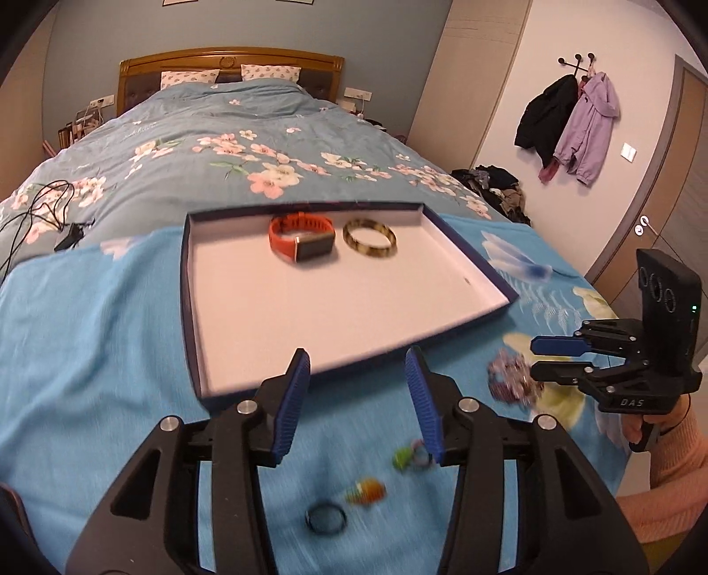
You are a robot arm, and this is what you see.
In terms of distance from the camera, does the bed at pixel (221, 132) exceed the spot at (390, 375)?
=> yes
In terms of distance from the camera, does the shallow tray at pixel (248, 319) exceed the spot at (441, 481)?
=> yes
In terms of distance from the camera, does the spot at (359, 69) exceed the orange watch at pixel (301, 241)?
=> yes
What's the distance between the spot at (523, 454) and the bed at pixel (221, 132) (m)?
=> 0.88 m
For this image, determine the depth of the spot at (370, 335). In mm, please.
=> 212 mm
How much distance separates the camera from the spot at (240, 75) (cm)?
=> 137 cm
